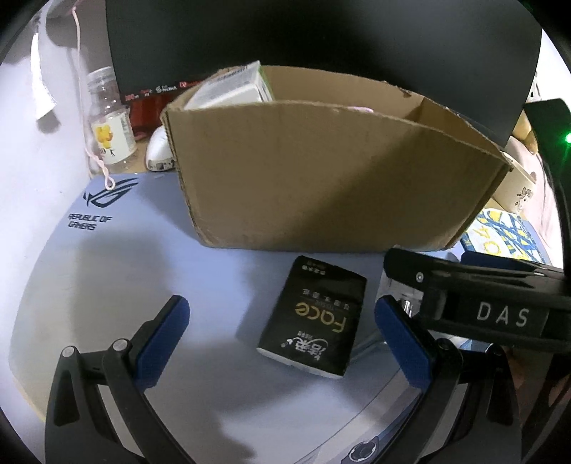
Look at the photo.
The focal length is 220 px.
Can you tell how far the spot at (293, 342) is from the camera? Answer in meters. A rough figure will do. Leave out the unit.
0.10
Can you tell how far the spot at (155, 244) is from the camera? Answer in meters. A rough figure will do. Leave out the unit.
0.16
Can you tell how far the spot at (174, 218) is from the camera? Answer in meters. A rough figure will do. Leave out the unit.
0.18
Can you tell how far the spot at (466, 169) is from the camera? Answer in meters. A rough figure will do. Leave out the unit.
0.09
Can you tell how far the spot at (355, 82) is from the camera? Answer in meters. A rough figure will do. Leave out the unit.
0.18
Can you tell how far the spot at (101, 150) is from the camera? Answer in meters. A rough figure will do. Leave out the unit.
0.20
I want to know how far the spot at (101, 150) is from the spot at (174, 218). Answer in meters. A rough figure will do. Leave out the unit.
0.17
